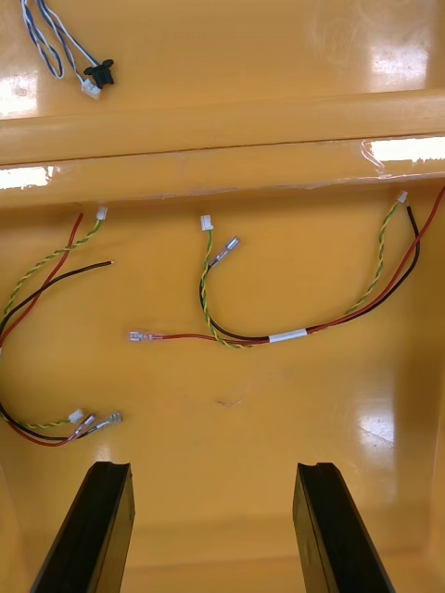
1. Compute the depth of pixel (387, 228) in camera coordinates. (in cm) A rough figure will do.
I'd say 21 cm.
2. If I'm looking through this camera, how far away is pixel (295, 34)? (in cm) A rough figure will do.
Pixel (295, 34) sits about 18 cm away.
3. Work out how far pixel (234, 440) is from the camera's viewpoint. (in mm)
Around 244 mm.
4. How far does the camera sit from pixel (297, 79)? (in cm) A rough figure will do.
Approximately 19 cm.
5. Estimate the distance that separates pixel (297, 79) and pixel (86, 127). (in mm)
Around 116 mm.
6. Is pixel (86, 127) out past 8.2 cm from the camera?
Yes
